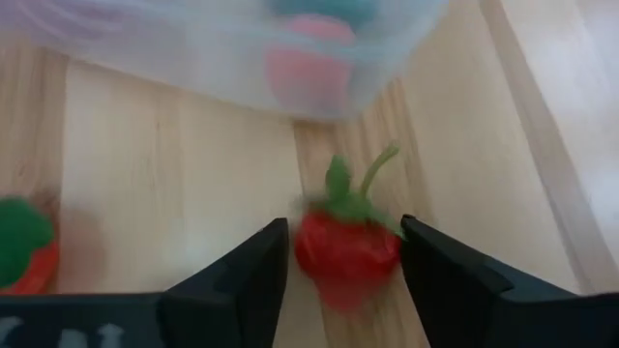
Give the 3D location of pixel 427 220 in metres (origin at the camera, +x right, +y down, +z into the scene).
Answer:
(0.042, 0.016, 0.113)

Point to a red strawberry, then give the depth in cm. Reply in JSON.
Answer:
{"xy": [346, 249], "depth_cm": 9.9}

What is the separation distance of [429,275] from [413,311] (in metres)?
0.03

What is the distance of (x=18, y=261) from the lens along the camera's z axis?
0.276 ft

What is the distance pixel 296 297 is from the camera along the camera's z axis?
10.6 centimetres

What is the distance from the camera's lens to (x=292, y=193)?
0.12 meters

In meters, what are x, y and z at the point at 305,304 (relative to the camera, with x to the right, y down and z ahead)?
(-0.003, 0.043, 0.105)

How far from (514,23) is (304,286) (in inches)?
5.55

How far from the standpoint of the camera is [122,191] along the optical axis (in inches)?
4.50

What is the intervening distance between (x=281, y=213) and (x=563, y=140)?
0.372ft

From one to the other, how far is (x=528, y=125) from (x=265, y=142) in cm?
10.4

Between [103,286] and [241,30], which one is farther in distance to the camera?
[241,30]

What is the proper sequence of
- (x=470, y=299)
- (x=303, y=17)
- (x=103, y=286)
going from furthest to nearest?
(x=303, y=17), (x=103, y=286), (x=470, y=299)

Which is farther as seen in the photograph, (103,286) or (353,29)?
(353,29)

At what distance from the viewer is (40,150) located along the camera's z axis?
11.8 cm

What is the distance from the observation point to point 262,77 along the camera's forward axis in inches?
4.92

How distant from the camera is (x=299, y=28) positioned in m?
0.13

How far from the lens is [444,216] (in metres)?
0.11
